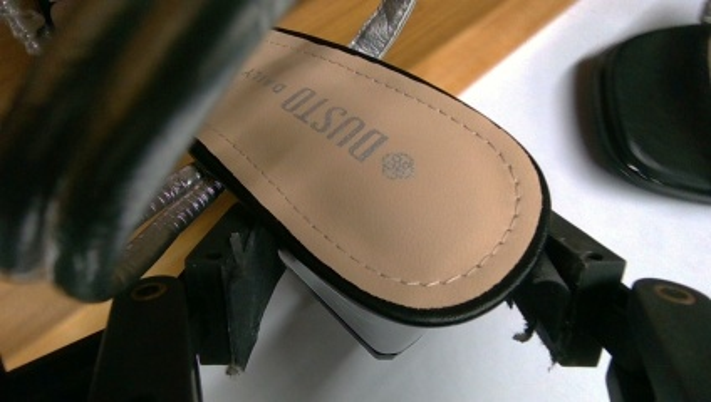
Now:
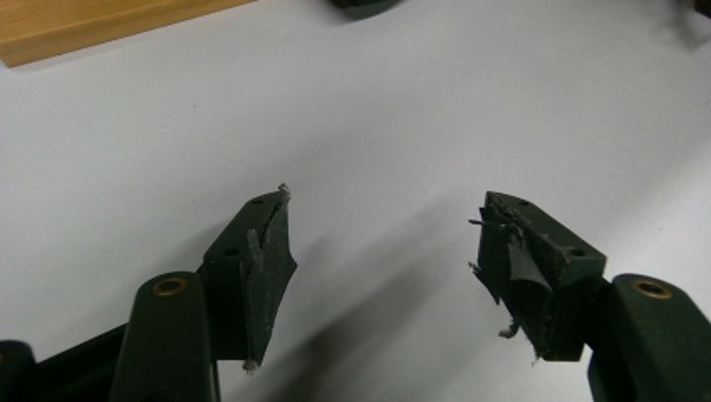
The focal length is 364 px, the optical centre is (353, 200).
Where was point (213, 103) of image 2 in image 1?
out of view
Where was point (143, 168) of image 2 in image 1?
out of view
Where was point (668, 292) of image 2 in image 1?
on the gripper
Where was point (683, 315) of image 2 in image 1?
on the gripper
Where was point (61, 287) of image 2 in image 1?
out of view
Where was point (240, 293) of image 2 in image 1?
on the gripper
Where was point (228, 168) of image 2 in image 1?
out of view
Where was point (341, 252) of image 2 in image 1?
out of view
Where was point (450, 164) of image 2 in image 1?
out of view
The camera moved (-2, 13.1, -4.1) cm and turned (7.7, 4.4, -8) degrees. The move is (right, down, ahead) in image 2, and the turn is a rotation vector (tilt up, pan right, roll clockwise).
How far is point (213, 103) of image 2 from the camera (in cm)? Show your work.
In image 1: out of view, so can't triangulate
Depth by eye: about 13.9 cm
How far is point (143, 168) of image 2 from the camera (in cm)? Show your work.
In image 1: out of view, so can't triangulate
Depth by eye: about 12.2 cm
